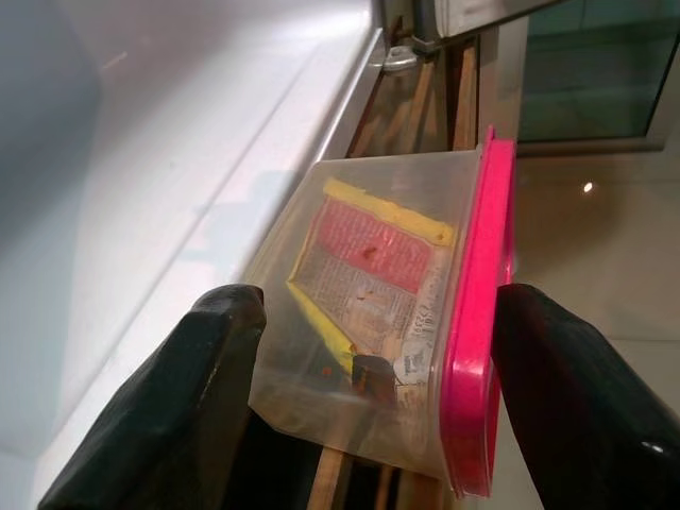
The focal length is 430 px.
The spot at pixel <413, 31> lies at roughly 0.302 metres from the camera.
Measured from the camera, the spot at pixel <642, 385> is 0.062 metres away.
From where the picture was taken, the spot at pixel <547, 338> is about 0.075 metres away.
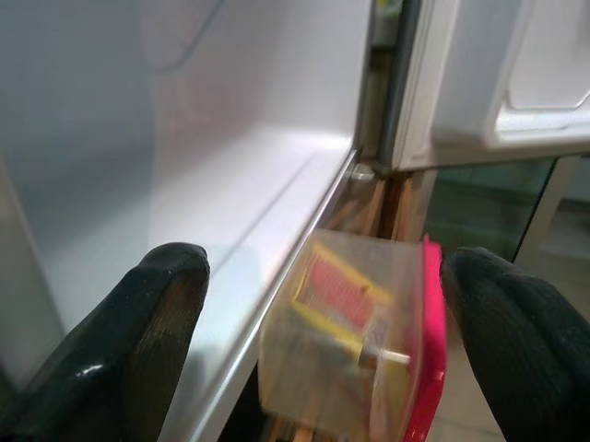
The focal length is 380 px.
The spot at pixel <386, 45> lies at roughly 0.326 metres from the camera.
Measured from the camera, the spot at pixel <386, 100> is 0.354 metres away.
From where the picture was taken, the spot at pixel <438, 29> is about 0.304 metres away.
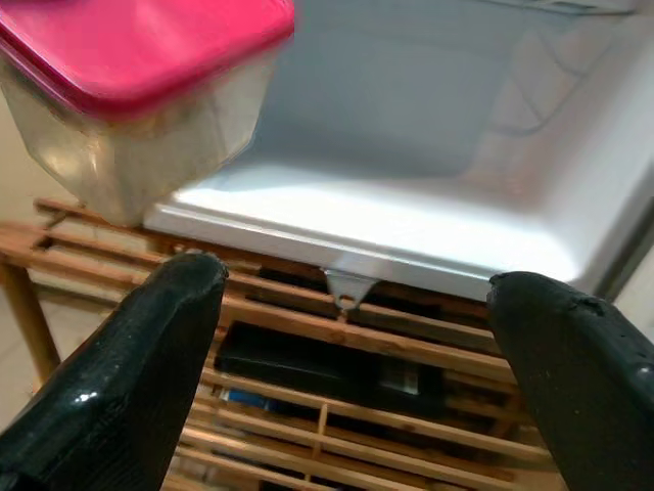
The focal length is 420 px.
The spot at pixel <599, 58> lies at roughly 0.310 metres from the camera.
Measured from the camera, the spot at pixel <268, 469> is 0.446 metres away.
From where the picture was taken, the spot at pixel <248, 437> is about 0.439 metres away.
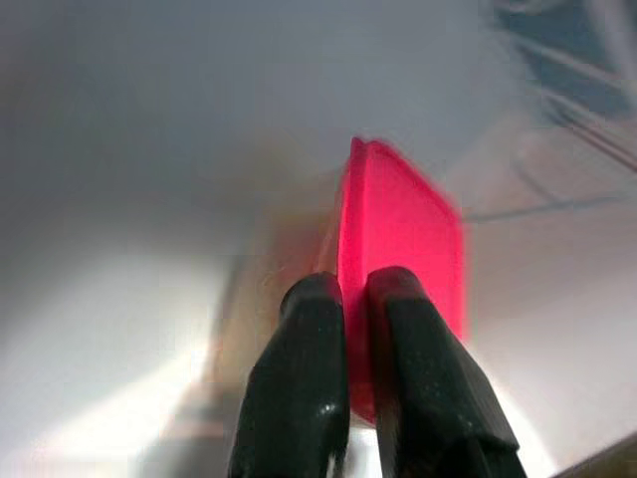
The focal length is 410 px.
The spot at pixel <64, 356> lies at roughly 0.123 metres from the camera.
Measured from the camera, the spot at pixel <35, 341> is 0.120 metres away.
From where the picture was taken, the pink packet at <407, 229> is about 0.136 metres away.
